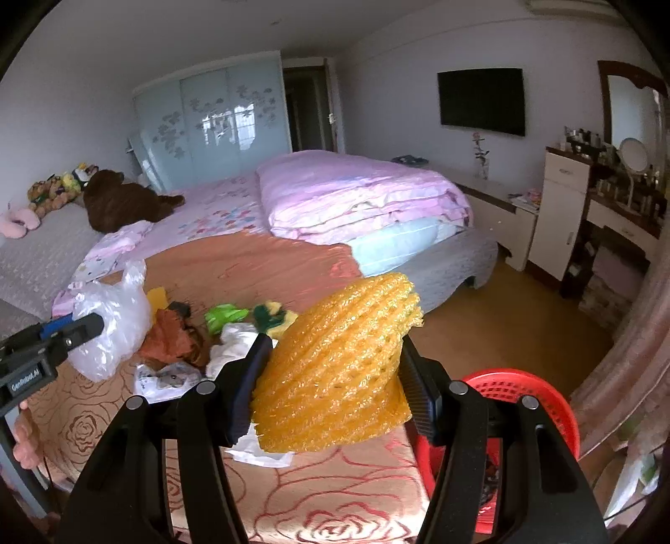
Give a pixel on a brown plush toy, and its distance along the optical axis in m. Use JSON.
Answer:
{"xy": [122, 201], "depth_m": 1.202}

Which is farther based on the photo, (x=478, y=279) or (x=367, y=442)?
(x=478, y=279)

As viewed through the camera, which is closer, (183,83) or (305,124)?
(183,83)

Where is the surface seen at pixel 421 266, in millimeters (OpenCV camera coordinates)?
(354, -38, 996)

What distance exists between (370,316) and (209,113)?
3.983m

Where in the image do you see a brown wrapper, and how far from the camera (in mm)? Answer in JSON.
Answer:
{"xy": [172, 339], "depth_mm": 221}

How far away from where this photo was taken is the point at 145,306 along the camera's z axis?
0.581ft

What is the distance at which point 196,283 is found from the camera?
0.406 metres

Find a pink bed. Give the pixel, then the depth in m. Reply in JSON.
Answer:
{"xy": [356, 197], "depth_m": 0.893}

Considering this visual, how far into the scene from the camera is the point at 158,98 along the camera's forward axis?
2.363 meters

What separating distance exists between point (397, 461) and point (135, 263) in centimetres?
28.4

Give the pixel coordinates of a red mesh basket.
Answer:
[556,404]

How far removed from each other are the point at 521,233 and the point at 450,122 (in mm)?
1257

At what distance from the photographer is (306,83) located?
3333 millimetres

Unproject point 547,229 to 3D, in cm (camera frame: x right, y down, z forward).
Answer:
(120.5, -26.2, 105.3)

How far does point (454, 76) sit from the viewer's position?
151.4 cm

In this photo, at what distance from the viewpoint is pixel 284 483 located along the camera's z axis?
5.91 inches

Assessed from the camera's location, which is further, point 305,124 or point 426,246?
point 305,124

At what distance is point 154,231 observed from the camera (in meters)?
1.182

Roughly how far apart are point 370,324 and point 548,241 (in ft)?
5.157

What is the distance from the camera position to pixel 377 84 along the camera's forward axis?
8.573 ft
